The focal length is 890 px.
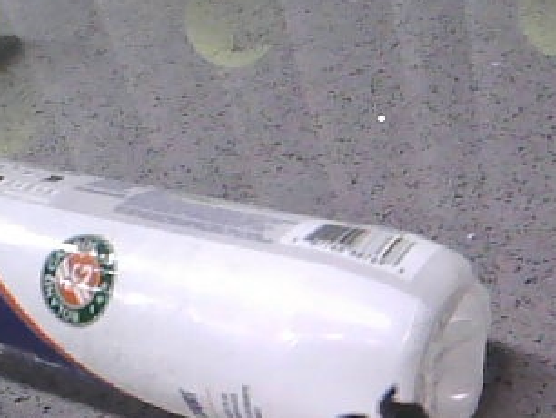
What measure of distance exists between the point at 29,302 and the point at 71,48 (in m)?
0.333

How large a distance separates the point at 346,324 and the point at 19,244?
0.124m

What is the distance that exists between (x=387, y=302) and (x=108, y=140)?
289mm

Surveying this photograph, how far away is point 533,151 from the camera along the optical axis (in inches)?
15.71

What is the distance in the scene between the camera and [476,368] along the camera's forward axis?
263 millimetres

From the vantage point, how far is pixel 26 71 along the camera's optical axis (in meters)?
0.580

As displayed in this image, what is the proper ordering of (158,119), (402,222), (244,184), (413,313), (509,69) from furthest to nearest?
1. (158,119)
2. (509,69)
3. (244,184)
4. (402,222)
5. (413,313)

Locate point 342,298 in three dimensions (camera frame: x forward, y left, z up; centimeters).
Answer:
(23.7, -1.7, -2.4)

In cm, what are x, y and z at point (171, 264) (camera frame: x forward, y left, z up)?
(27.4, 3.2, -1.7)

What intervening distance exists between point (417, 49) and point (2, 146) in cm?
23.4

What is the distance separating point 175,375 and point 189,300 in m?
0.023

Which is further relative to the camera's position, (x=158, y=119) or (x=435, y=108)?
(x=158, y=119)

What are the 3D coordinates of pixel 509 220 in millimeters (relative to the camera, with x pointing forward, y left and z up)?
(365, -96, -5)

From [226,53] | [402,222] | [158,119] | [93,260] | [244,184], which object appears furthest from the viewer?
[226,53]

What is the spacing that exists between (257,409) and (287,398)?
17 millimetres

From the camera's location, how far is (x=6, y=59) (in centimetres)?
60.2

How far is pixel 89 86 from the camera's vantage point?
1.792 ft

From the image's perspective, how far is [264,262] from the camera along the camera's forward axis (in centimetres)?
26.2

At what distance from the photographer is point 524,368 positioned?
0.301m

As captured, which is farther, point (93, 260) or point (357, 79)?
point (357, 79)

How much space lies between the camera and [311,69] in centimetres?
50.6

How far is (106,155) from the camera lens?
47.8 cm

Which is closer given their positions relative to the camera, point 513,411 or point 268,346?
point 268,346
